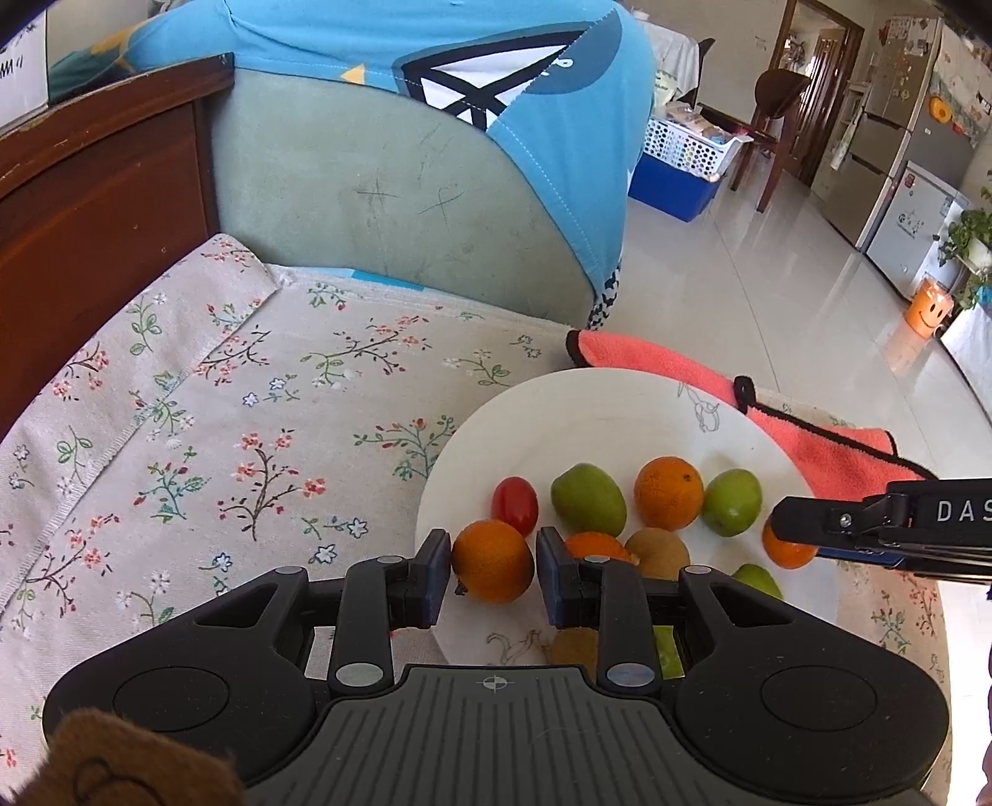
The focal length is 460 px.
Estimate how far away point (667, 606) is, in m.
0.092
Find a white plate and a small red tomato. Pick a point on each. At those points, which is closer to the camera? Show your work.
White plate: pixel (614, 421), depth ≈ 24.6 cm
Small red tomato: pixel (514, 499), depth ≈ 19.3 cm
Depths: 19.3 < 24.6
Closer to the camera: small red tomato
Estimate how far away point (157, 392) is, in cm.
22.4
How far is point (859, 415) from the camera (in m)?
0.931
